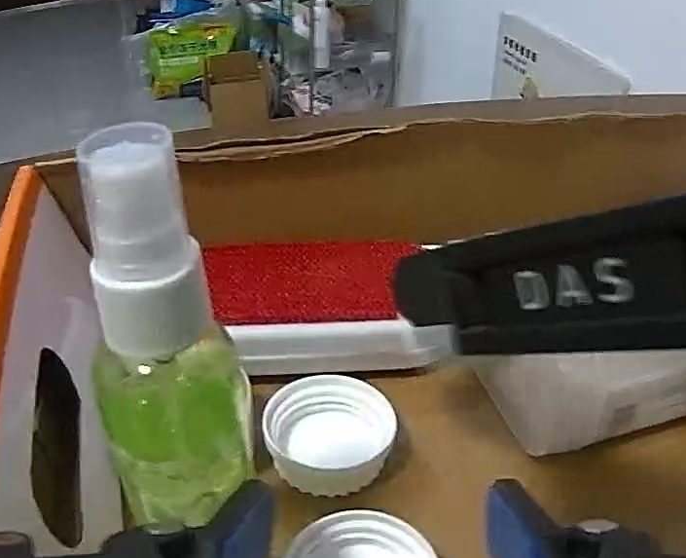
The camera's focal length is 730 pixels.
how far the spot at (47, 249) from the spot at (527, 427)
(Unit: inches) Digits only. 7
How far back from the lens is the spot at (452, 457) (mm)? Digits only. 229
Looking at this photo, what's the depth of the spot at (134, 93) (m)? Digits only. 2.65
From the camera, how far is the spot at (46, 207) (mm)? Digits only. 249
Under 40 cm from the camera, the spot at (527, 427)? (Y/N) Y.
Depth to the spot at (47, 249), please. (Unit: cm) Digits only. 24
